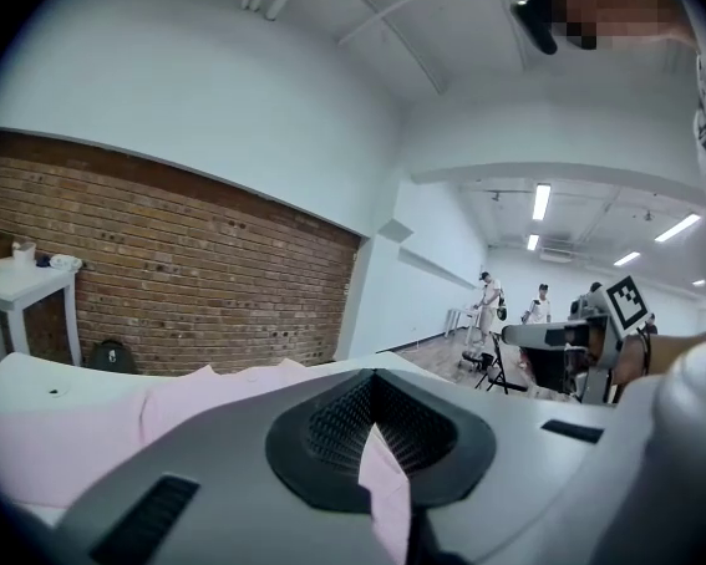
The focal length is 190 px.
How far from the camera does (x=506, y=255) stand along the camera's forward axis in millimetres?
4867

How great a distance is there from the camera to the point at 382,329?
2.40 m

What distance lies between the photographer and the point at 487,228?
4.40 m

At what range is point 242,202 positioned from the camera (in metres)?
1.10

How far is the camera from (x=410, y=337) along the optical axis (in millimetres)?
2977

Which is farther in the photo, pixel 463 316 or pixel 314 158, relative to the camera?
pixel 463 316

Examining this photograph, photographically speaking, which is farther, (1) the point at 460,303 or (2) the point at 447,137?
(1) the point at 460,303

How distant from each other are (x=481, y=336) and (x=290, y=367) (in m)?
4.63

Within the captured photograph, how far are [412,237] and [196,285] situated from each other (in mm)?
2235

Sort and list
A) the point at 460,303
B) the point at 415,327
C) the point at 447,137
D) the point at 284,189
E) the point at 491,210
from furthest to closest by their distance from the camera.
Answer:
the point at 460,303 > the point at 491,210 > the point at 415,327 > the point at 447,137 > the point at 284,189

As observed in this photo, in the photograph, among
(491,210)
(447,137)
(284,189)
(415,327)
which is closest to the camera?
(284,189)

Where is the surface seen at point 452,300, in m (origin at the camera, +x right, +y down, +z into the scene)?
(2.382, 0.443, 4.129)

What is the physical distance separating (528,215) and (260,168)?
4869 millimetres

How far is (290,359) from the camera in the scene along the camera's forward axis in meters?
1.58

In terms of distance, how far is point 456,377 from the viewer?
2104 mm

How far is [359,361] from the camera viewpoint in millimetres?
649

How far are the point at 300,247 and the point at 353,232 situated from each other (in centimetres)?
50.0

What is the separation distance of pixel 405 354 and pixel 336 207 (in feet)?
7.58

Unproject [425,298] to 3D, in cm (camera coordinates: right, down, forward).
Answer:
(123.5, 27.1, 307.0)

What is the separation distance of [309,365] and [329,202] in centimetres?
148.2

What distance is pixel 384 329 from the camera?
7.953ft

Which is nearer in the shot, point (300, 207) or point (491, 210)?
point (300, 207)

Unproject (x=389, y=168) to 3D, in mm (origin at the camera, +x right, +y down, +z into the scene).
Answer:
(349, -1158, 1703)
